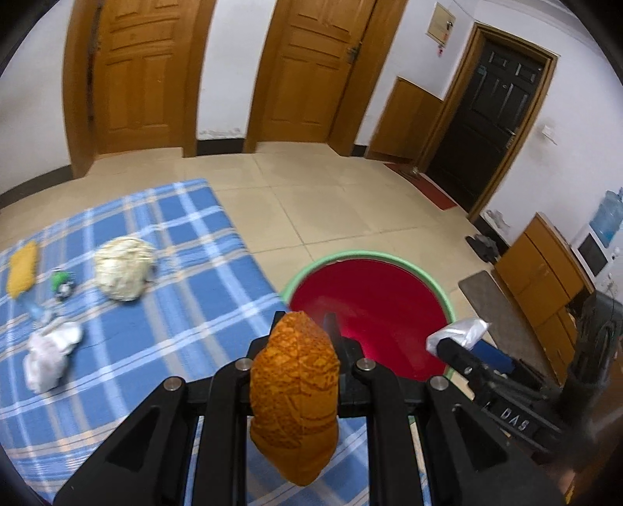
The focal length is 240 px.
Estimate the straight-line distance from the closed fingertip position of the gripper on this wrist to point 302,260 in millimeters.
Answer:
909

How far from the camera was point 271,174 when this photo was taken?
147.7 centimetres

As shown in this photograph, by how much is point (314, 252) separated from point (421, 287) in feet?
2.57

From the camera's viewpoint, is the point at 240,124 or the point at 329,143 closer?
the point at 240,124

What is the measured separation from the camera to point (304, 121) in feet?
6.06

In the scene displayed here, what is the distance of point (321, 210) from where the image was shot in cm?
133.1

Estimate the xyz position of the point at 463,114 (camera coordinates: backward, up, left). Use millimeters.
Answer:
(-1772, 1494, -1618)

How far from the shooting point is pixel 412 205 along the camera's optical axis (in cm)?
171.5

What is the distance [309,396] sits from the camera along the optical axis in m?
0.06

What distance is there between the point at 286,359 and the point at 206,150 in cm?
172.9

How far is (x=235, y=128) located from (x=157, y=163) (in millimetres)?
590

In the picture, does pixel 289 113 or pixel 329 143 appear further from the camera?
pixel 329 143

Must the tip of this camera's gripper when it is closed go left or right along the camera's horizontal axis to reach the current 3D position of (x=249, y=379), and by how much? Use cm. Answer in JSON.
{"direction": "left", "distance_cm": 2.0}

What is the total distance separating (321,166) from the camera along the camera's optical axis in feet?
5.67

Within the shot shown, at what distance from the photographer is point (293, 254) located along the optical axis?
1.05m

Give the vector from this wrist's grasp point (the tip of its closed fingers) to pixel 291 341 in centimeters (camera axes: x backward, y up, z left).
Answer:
(5.9, 0.8, 0.5)

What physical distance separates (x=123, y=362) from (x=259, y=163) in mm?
1599

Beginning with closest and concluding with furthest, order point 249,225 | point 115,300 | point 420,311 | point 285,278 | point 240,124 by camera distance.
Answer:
1. point 115,300
2. point 420,311
3. point 285,278
4. point 249,225
5. point 240,124

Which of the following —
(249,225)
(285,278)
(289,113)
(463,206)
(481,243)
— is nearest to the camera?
(285,278)

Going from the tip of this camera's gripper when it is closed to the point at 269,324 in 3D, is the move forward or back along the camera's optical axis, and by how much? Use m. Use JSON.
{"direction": "forward", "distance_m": 0.079}

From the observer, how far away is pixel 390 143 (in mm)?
2079

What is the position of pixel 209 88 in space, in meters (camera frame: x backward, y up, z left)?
(-1.120, 1.045, 0.614)

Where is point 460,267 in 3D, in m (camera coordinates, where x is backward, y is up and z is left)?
(-1.339, -0.063, -0.993)

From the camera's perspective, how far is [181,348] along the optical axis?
0.17 meters

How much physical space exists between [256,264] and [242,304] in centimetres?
5.4

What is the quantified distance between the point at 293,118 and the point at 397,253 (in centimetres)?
140.4

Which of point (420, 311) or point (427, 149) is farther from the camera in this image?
point (427, 149)
